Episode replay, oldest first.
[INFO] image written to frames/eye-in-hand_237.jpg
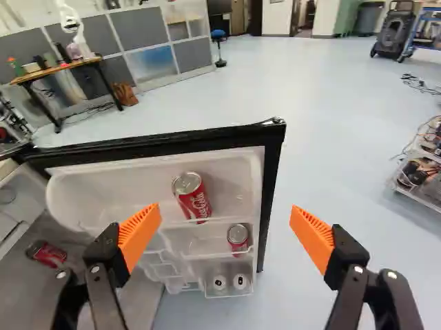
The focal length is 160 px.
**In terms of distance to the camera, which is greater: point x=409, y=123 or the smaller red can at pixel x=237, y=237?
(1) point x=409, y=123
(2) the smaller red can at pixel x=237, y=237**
(1) point x=409, y=123

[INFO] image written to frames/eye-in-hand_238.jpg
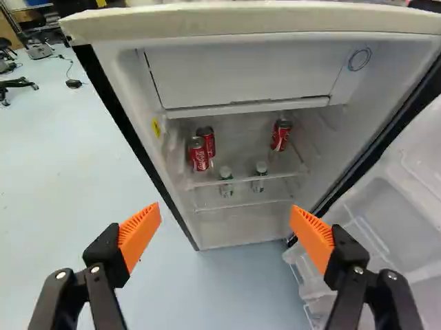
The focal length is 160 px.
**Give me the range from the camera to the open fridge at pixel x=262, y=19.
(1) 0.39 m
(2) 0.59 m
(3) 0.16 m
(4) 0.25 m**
(3) 0.16 m

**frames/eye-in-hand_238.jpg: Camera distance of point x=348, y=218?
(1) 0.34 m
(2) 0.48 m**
(1) 0.34 m

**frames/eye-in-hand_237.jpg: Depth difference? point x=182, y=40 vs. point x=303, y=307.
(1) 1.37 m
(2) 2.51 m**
(2) 2.51 m

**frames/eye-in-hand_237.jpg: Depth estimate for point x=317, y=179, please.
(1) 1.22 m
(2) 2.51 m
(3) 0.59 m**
(1) 1.22 m

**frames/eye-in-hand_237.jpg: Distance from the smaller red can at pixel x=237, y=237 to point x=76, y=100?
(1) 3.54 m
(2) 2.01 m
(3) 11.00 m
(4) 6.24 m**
(1) 3.54 m

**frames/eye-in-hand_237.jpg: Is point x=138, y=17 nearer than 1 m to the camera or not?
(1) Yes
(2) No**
(2) No

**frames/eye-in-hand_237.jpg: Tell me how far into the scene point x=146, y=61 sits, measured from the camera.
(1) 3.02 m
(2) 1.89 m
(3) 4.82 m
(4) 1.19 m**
(1) 3.02 m

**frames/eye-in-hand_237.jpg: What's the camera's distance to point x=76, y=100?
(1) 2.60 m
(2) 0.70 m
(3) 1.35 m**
(1) 2.60 m

